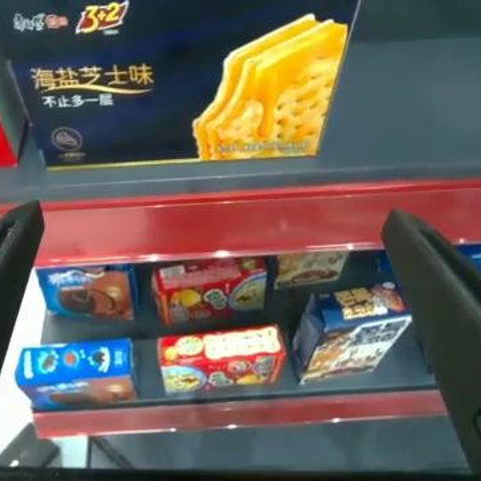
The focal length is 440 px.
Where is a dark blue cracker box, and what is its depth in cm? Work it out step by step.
Position in the image: (75, 374)
Endpoints: (16, 380), (132, 370)
Apparent span = √((132 - 16)² + (380 - 370)²) = 116 px
Real span ≈ 12.6 cm
Depth = focal length · real span / apparent span = 440 · 12.6 / 116 = 47.8 cm
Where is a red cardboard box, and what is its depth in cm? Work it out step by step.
Position in the image: (229, 358)
Endpoints: (161, 366), (284, 352)
Apparent span = √((284 - 161)² + (366 - 352)²) = 124 px
Real span ≈ 13.4 cm
Depth = focal length · real span / apparent span = 440 · 13.4 / 124 = 47.5 cm
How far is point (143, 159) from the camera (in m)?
0.232
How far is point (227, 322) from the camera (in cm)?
58.2
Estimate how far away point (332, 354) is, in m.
0.475
